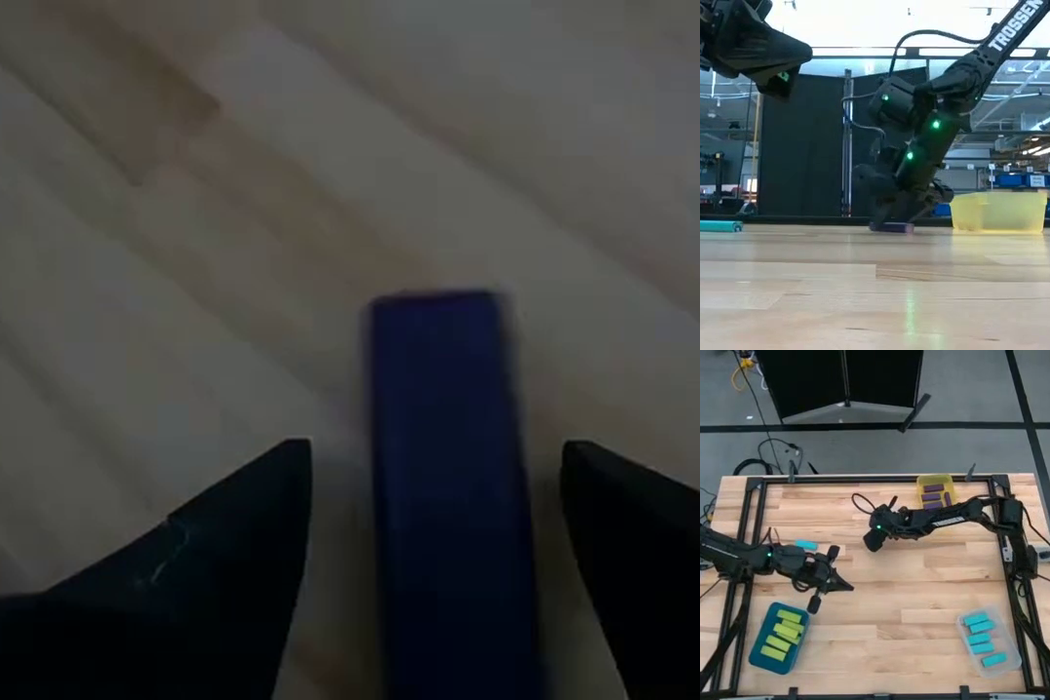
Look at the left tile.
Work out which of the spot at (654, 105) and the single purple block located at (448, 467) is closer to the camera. the single purple block located at (448, 467)
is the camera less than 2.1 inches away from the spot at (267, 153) no
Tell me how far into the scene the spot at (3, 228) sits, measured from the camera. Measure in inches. approx. 5.2 inches
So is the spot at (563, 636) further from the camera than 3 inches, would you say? yes
